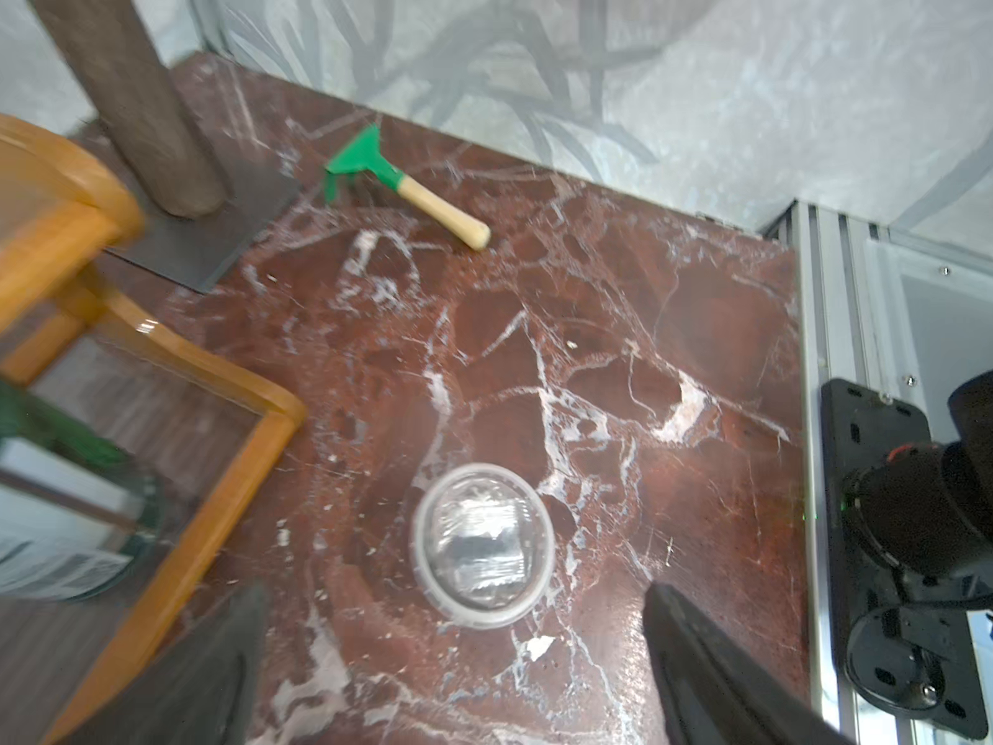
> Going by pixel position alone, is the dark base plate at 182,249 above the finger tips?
yes
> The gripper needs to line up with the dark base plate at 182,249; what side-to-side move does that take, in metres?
0.225 m to the left
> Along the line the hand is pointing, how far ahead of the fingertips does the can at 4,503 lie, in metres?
around 0.051 m
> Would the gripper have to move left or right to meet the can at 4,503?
left
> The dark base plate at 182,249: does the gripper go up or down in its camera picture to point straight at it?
up
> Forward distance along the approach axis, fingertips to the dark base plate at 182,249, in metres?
around 0.293 m
